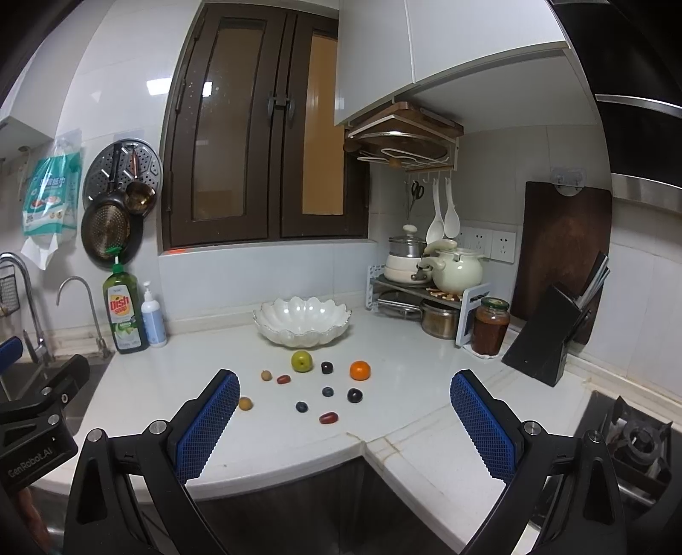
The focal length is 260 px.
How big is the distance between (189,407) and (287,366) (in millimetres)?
544

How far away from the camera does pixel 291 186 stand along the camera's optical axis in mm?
850

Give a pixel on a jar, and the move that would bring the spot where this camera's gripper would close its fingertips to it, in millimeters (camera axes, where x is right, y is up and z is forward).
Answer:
(490,327), offset (378, -51, 477)

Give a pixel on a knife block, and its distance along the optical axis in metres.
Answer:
(550, 342), 0.467 metres

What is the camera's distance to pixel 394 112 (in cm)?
54.0

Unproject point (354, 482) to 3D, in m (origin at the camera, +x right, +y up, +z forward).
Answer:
(0.017, -0.353, 0.401)

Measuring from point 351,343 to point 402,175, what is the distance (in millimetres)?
678

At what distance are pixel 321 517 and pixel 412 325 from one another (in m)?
0.649

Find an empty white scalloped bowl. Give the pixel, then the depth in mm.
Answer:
[301,320], 837 mm

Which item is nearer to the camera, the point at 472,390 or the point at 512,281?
the point at 472,390

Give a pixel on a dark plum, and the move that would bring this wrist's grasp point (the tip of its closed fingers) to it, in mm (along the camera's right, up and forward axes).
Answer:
[355, 395], offset (18, -156, 341)

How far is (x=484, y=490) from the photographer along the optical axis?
0.831ft

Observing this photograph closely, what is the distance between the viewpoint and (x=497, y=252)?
70.8 cm

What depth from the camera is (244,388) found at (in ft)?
1.626

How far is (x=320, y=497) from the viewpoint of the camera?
0.373m

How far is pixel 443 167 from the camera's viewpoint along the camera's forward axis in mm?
724

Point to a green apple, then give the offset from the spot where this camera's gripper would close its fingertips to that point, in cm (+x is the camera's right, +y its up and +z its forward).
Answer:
(301, 361), offset (-9.5, -11.2, 43.1)

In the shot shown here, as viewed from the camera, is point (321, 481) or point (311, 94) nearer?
point (321, 481)

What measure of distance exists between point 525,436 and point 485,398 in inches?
0.96

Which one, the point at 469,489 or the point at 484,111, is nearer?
the point at 469,489

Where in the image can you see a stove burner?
(635, 440)

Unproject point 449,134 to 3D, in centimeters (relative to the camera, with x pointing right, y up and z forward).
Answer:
(30.3, 46.3, 62.2)

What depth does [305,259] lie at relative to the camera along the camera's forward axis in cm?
87.7
